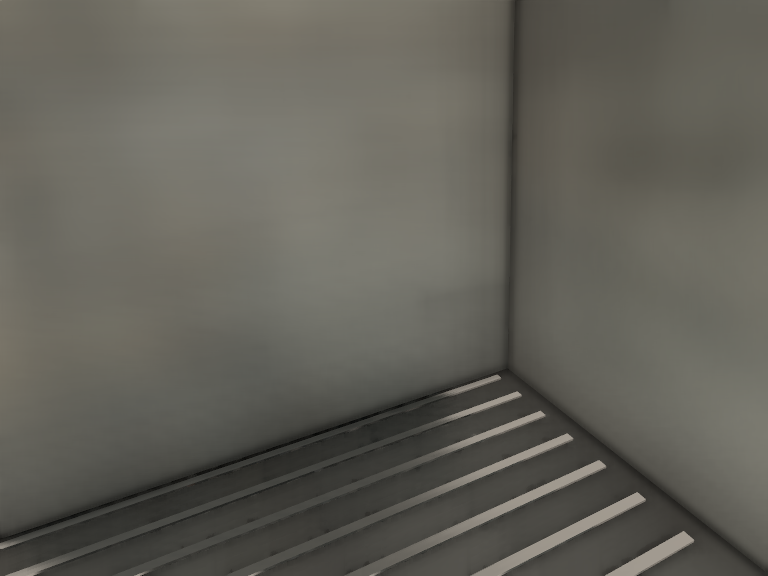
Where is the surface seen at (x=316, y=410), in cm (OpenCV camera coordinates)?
(-3.8, 6.8, 22.7)

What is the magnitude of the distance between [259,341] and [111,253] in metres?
0.073

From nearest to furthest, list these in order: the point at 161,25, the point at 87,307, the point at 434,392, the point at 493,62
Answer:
the point at 161,25
the point at 87,307
the point at 493,62
the point at 434,392

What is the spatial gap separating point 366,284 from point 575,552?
0.144 m

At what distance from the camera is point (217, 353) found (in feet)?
0.644

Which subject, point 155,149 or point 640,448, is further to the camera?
point 640,448

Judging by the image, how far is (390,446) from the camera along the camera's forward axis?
0.217m

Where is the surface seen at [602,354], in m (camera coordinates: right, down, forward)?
(0.103, 0.031, 0.192)

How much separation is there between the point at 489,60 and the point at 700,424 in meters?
0.181

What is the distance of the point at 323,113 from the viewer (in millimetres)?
179

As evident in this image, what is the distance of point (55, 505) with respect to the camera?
0.192m

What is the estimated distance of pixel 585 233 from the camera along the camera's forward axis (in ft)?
0.607

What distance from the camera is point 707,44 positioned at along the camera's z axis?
12.5 centimetres

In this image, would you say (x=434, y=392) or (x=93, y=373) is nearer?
(x=93, y=373)

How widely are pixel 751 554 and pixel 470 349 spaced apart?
0.474 ft

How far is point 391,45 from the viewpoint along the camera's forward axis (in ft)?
0.590

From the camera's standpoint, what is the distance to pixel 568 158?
0.605ft

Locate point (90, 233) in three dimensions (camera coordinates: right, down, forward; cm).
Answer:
(-11.6, -2.2, 16.2)

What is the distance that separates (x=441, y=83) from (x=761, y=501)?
0.674 feet

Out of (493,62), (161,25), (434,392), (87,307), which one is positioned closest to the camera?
(161,25)

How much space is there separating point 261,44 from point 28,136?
9.1cm

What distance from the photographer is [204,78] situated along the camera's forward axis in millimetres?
159

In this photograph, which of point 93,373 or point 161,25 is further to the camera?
point 93,373
